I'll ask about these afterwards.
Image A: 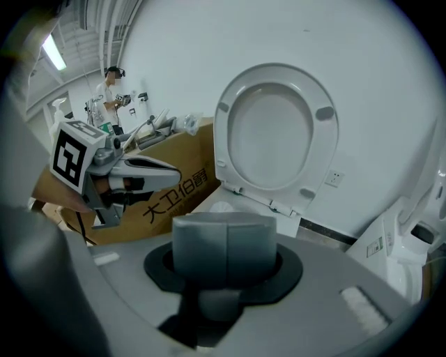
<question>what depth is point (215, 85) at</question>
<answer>485 mm.</answer>
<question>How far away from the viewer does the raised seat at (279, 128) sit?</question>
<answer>236 mm.</answer>
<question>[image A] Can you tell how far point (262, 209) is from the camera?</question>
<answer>366 mm.</answer>
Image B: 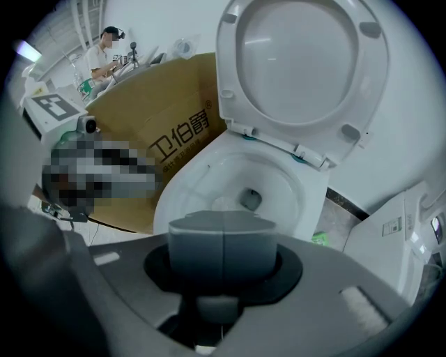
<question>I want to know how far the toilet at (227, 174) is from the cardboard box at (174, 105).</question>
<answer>293 mm.</answer>
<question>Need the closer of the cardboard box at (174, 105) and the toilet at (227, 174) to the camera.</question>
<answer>The cardboard box.</answer>
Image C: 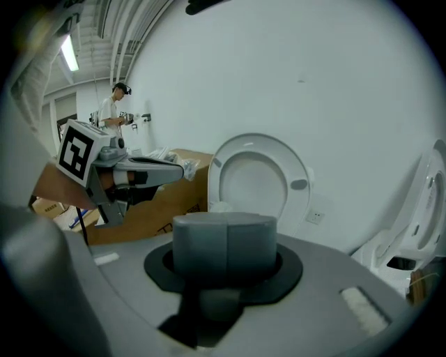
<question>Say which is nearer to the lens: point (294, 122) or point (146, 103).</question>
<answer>Point (294, 122).</answer>
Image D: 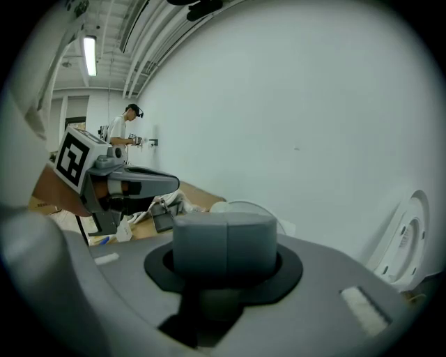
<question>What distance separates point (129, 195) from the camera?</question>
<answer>115 mm.</answer>
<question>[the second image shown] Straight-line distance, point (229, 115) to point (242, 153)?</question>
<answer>123 mm.</answer>
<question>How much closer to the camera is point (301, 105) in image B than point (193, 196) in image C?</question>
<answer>358 mm.</answer>
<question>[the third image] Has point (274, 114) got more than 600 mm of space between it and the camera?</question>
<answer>No.</answer>
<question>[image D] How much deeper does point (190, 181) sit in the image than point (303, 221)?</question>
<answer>527 mm.</answer>
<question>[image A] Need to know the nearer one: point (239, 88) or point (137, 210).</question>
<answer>Point (239, 88).</answer>
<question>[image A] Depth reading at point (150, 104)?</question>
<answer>1035 mm.</answer>
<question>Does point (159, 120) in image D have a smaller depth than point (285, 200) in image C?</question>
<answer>No.</answer>
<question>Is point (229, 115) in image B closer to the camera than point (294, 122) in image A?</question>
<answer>No.</answer>
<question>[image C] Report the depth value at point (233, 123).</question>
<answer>529 mm.</answer>
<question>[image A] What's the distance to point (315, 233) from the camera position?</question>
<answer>555 mm.</answer>
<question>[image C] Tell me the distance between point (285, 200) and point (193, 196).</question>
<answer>418 mm.</answer>
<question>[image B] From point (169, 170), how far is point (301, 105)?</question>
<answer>442 mm.</answer>
